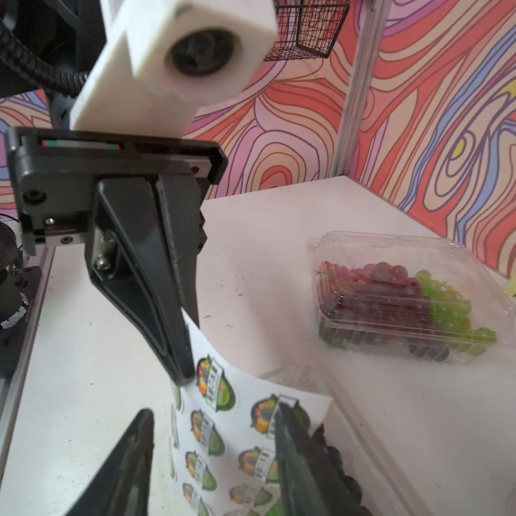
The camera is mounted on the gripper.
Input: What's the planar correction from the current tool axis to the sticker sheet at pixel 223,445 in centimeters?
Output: 0.2 cm to the right, 2.4 cm down
